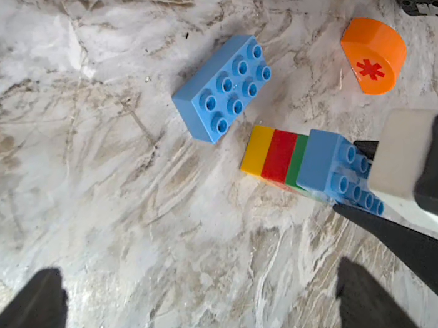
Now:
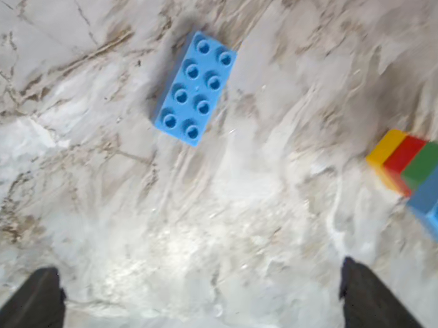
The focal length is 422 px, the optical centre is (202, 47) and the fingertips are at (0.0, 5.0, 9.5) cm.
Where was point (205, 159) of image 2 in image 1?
[197, 165]
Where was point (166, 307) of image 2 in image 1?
out of view
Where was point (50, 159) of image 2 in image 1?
[66, 81]
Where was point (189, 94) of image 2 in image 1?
[230, 88]
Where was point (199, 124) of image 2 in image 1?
[226, 122]
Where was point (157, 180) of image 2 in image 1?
[152, 165]
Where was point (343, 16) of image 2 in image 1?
[322, 97]
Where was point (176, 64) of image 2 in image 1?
[219, 55]
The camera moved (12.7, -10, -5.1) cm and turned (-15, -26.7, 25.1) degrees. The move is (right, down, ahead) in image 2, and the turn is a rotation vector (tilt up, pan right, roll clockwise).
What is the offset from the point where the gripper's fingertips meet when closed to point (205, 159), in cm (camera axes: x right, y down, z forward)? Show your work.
Match in image 1: (197, 165)
Lens distortion: small
With the camera's turn undone = (197, 165) rotated by (15, 26.7, -25.1) degrees = (432, 5)
Disparity in x = 432 - 205 = 227 px
Pixels from centre = 432 - 202 = 230 px
Depth = (focal length * move right - pixels from centre * move ahead) / disparity = (422 * 12.7 - 230 * (-5.1)) / 227 = (5359.4 - (-1173)) / 227 = 6532.4 / 227 = 28.8 cm
Right of the camera: about 0.2 cm
Down from the camera: about 7.1 cm
Offset = (right, down, depth) - fingertips = (0.2, 7.1, 28.8) - (0.0, 5.0, 9.5) = (0.2, 2.1, 19.3) cm
Would the fingertips close on that exact spot? no
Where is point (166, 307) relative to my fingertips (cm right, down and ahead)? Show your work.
Match in image 1: out of view, so can't triangulate
Estimated depth: about 28.9 cm
Right of the camera: about -2.4 cm
Down from the camera: about 16.7 cm
Offset = (right, down, depth) - fingertips = (-2.4, 16.7, 28.9) - (0.0, 5.0, 9.5) = (-2.4, 11.7, 19.4) cm
Would the fingertips close on that exact spot? no
